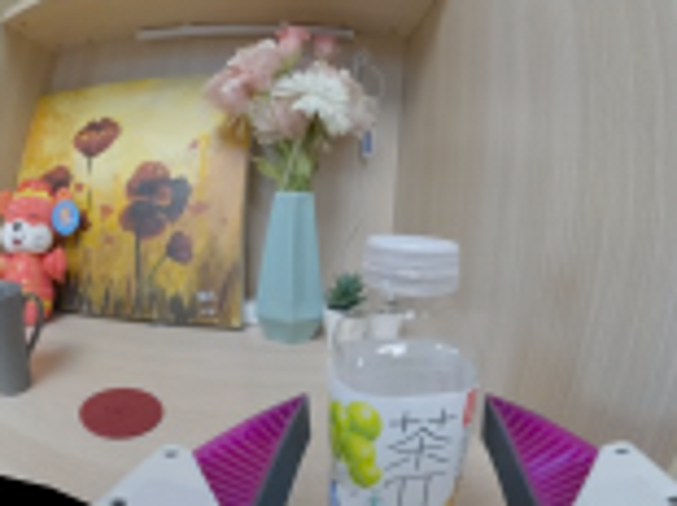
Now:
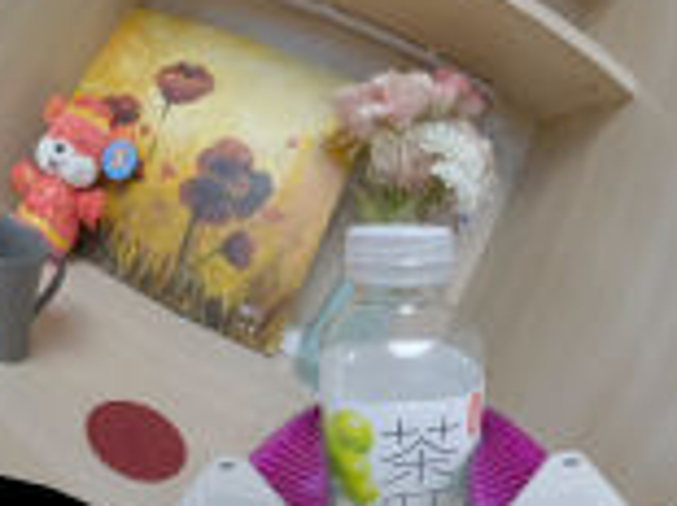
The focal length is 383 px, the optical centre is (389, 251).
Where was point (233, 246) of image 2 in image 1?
[175, 246]
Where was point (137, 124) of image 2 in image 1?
[72, 185]
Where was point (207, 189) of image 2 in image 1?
[140, 211]
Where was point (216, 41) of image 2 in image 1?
[110, 93]
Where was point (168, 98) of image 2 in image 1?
[87, 154]
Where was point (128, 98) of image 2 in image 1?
[59, 168]
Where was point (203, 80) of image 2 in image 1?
[110, 128]
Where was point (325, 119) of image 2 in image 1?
[214, 114]
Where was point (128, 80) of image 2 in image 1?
[54, 155]
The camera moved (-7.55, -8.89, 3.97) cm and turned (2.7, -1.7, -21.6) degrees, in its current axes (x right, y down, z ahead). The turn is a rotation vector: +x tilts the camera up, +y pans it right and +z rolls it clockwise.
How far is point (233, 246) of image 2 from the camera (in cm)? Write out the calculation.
Same point in image 1: (175, 246)
Lens distortion: too large to triangulate
Depth by eye ≈ 47.0 cm
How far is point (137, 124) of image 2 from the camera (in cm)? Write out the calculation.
Same point in image 1: (72, 185)
Lens distortion: too large to triangulate
Depth by eye ≈ 44.5 cm
